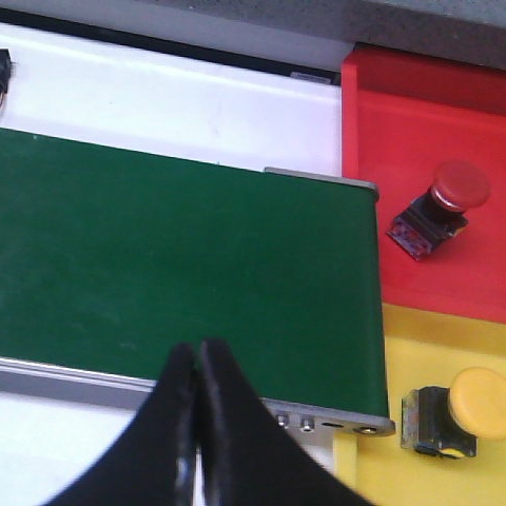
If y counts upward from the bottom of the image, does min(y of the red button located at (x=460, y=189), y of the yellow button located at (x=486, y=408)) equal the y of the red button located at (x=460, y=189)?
no
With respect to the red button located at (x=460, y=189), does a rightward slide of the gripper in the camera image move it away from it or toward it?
toward it
